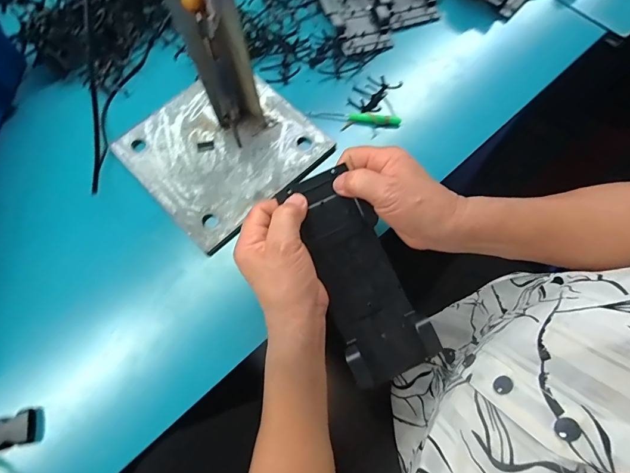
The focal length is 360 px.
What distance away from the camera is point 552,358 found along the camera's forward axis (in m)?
0.225

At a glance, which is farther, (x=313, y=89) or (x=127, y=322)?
(x=313, y=89)

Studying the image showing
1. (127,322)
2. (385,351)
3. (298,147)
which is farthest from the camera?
(298,147)

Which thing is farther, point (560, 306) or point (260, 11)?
point (260, 11)

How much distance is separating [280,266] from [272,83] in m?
0.290

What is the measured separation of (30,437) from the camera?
1.089ft

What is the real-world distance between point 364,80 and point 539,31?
0.878ft

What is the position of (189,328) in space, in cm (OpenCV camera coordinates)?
(-12.7, 9.3, 36.5)

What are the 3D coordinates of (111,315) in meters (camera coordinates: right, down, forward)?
(-0.217, 0.084, 0.387)

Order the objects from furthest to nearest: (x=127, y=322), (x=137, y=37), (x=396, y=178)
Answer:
1. (x=137, y=37)
2. (x=127, y=322)
3. (x=396, y=178)

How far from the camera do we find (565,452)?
0.188 m

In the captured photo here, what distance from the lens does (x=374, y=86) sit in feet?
1.510

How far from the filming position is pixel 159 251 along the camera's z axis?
0.405m

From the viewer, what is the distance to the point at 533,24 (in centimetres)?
50.3

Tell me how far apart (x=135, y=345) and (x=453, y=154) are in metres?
0.432

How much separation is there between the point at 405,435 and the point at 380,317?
16.9 cm

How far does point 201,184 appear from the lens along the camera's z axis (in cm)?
41.7

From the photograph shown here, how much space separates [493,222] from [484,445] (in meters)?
0.168

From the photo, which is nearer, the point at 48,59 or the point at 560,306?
the point at 560,306

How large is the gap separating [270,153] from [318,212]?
139 mm

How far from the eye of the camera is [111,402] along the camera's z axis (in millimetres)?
339

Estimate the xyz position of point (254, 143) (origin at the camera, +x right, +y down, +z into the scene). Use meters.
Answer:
(-0.072, -0.112, 0.435)

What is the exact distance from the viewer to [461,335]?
0.391 m
